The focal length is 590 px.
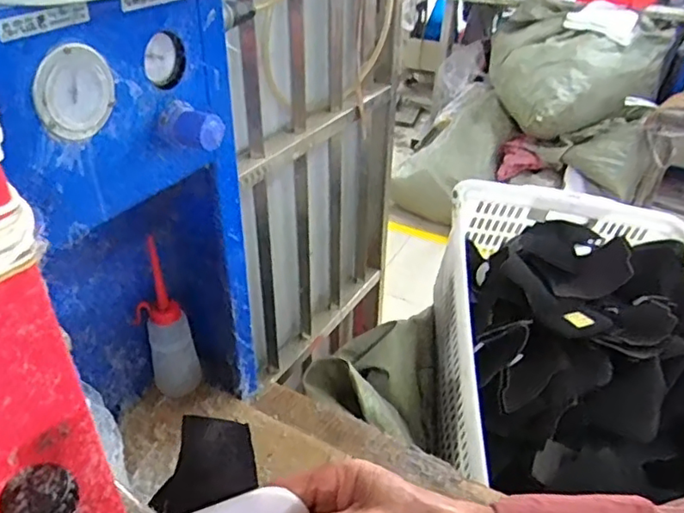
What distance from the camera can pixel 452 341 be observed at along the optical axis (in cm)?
84.9

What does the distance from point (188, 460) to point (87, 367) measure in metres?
0.315

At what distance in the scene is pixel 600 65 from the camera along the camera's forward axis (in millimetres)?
2059

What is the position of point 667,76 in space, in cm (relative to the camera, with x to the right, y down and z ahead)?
(111.5, -61.8, 207.7)

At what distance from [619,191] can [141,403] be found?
6.170 feet

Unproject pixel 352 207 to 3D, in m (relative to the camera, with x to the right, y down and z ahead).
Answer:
(0.019, -0.095, 1.137)

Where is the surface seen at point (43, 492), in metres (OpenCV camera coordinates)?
(-0.078, 0.061, 0.152)

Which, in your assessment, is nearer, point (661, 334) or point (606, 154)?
point (661, 334)

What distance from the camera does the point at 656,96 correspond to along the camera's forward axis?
2.030m

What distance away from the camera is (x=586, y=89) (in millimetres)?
2005

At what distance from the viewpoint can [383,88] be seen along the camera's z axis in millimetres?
986

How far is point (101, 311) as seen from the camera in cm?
58.8

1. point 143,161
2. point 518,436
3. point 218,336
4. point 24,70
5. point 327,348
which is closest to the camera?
point 24,70

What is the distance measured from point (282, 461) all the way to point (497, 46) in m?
2.138

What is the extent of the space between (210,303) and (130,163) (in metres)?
0.277

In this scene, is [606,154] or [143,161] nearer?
[143,161]

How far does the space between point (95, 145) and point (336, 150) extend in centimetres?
62.8

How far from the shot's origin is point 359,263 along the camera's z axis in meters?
1.232

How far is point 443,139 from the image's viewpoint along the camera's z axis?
2.251m

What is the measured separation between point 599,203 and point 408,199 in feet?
3.998

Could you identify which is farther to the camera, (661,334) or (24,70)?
(661,334)

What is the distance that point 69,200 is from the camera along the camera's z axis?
0.387 m

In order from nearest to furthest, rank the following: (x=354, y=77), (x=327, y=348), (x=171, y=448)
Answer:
1. (x=171, y=448)
2. (x=354, y=77)
3. (x=327, y=348)
